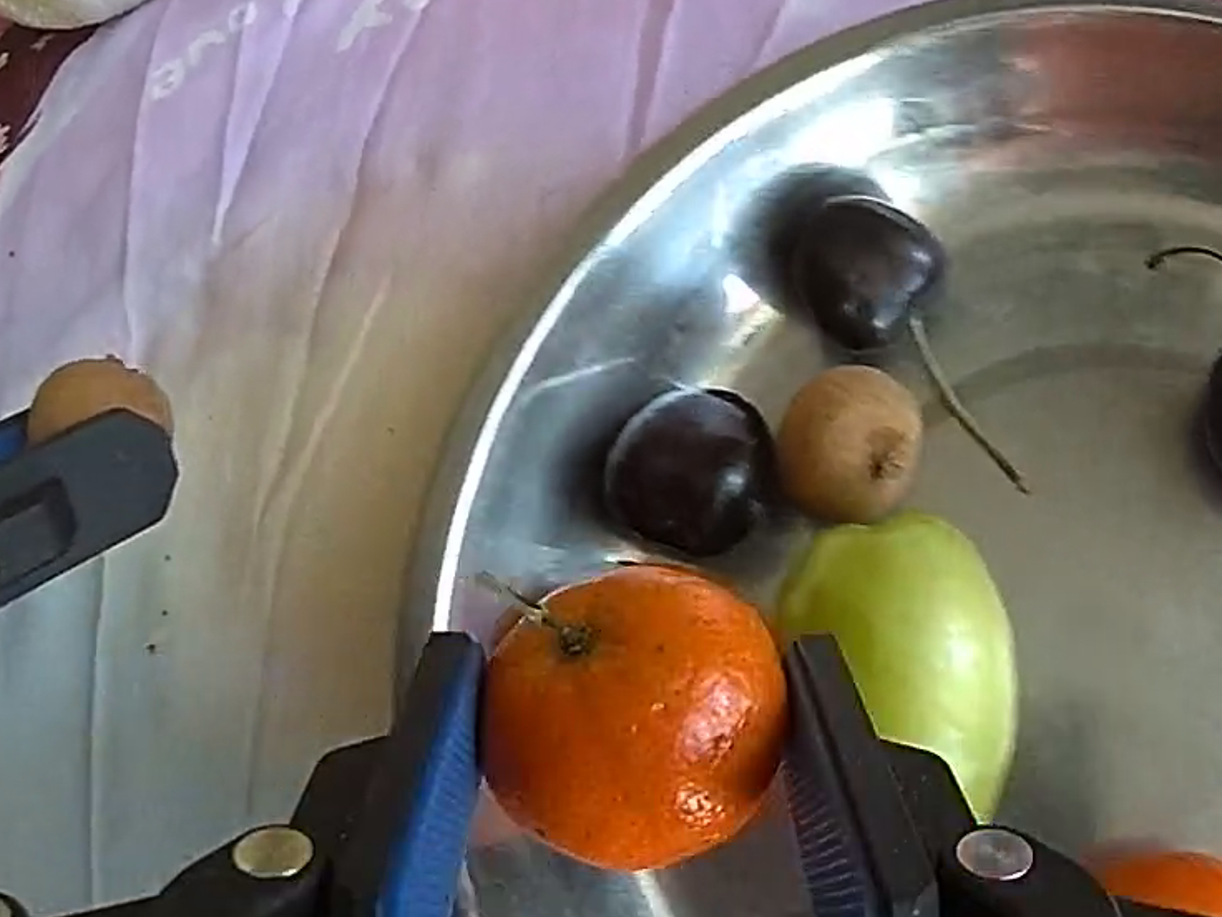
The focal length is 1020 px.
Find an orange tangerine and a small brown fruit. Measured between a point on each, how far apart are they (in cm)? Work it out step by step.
Orange tangerine: at (633, 716), depth ~ 10.4 cm
Small brown fruit: at (852, 442), depth ~ 16.2 cm
Difference in the image plane ~ 4.5 cm
Depth difference = 16.2 - 10.4 = 5.8 cm
Straight-line distance = sqrt(difference in the image plane**2 + depth difference**2) = sqrt(4.5**2 + 5.8**2) = 7.3 cm
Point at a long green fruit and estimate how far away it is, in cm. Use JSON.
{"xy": [907, 668], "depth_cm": 13.4}
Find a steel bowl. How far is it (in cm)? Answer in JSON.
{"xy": [933, 34], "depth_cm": 17.4}
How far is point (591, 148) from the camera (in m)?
0.223
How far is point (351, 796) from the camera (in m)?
0.091
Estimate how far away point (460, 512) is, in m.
0.170
